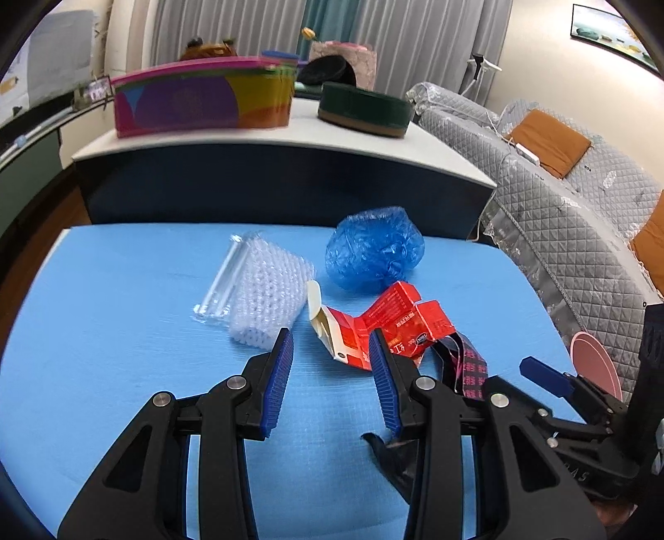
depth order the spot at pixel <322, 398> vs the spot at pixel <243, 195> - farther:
The spot at pixel <243, 195>.
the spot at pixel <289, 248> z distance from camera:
0.265 m.
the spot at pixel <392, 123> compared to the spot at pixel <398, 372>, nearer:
The spot at pixel <398, 372>.
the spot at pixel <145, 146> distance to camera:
0.197 m.
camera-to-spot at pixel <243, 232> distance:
0.270 m.
